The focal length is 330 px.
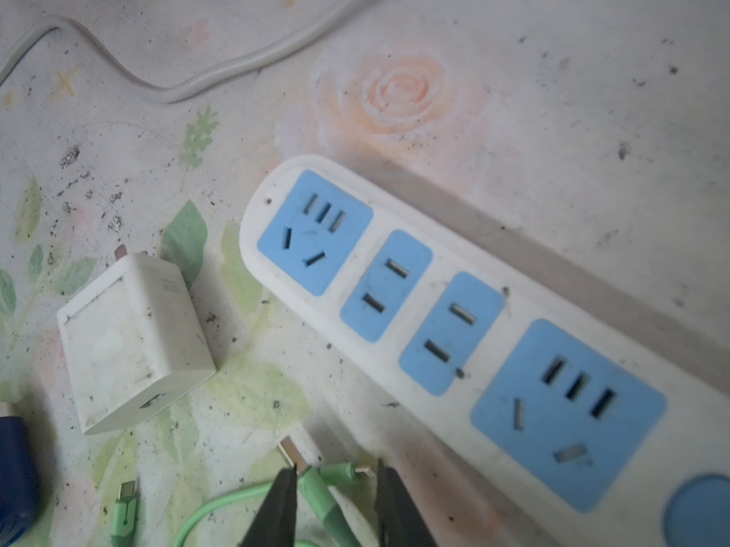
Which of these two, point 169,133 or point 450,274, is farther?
point 169,133

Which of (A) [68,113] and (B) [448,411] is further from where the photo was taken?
(A) [68,113]

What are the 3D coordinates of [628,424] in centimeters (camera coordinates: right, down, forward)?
(6.6, 3.6, 8.9)

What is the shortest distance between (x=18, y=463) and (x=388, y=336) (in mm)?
210

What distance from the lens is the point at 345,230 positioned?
11.8 centimetres

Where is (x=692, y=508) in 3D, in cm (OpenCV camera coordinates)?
(7.6, 5.2, 8.3)

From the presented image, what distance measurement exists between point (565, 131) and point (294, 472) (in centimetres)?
14.6

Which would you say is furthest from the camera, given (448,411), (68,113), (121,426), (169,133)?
(68,113)

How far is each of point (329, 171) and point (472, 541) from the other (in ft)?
0.435

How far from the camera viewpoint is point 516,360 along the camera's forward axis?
9.7cm

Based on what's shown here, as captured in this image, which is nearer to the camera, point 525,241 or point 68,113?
point 525,241

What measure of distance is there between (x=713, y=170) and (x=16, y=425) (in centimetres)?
32.8

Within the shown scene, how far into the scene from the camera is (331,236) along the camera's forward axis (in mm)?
118

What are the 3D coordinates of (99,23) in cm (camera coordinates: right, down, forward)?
(-18.8, -16.5, 22.9)

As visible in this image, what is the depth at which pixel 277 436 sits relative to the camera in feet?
0.453

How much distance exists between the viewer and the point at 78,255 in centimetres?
19.0

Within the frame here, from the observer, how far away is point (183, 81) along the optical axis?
195 millimetres

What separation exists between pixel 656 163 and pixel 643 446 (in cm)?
9.1

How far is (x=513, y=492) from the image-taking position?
3.65 inches

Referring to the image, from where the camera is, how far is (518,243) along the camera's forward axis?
132 millimetres

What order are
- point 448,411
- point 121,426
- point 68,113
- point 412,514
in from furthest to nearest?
point 68,113 > point 121,426 > point 448,411 > point 412,514

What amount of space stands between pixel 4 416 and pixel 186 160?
0.164 meters

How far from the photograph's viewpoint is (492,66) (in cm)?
14.9
